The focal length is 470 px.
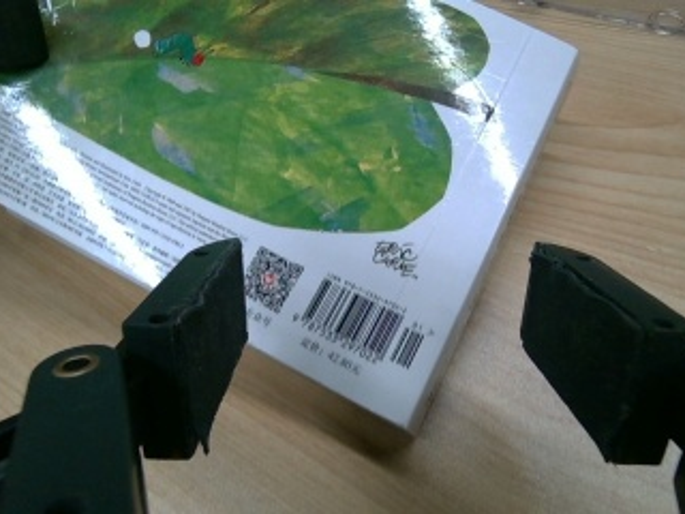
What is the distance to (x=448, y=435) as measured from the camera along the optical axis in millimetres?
121

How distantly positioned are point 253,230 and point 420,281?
4.9 cm

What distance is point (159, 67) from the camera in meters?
0.146

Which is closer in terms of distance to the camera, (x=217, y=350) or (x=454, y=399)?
(x=217, y=350)

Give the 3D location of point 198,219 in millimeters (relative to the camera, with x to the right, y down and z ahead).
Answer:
(-41, -11, 134)

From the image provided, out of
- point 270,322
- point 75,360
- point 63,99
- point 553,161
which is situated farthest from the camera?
point 553,161

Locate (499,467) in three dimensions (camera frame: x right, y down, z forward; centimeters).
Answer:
(3.9, 5.3, 11.5)

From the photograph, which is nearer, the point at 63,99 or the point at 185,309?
the point at 185,309

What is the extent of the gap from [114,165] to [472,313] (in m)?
0.116

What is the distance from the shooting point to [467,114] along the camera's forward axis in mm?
138

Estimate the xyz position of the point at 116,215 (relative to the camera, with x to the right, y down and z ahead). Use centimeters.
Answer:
(-6.6, -1.2, 13.6)

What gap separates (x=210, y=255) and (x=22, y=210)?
88mm

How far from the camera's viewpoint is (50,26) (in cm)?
14.8

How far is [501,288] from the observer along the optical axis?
144 mm

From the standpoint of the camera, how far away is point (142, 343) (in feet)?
0.215

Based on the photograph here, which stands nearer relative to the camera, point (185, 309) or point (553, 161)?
point (185, 309)

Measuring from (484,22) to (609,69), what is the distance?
0.084m

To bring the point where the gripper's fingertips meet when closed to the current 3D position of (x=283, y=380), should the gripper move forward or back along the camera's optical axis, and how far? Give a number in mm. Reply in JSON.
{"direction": "forward", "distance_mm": 25}

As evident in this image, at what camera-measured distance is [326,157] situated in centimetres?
13.7

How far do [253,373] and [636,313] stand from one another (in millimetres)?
104

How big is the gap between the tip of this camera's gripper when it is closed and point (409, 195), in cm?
3.3

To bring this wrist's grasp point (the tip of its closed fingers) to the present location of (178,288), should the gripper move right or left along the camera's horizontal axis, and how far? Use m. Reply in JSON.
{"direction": "left", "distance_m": 0.036}

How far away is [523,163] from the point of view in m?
0.134

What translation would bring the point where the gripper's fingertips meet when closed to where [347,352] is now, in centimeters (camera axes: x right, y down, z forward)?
(-0.8, 1.8, 0.8)

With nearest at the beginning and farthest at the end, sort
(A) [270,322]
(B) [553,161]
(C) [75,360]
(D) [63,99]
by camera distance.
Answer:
(C) [75,360] → (A) [270,322] → (D) [63,99] → (B) [553,161]

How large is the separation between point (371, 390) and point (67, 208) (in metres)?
0.102

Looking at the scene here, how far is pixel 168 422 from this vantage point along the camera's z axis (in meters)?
0.068
